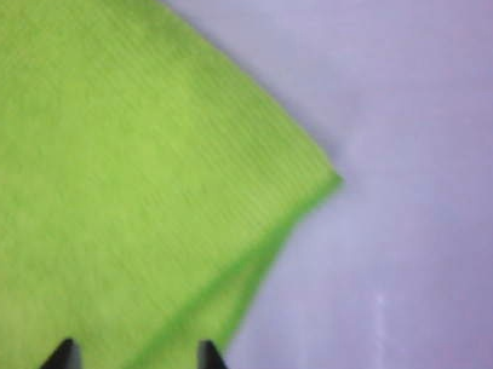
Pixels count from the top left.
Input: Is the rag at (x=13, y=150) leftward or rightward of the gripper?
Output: My answer: left.
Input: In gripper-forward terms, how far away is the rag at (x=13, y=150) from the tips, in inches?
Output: Looks like 2.6 inches.
